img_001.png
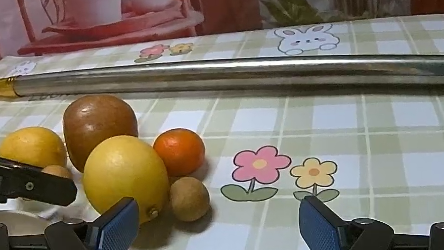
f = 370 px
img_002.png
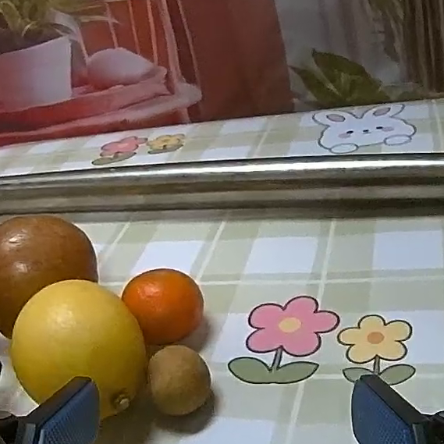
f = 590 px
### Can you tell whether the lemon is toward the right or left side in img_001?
left

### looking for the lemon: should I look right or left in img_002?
left

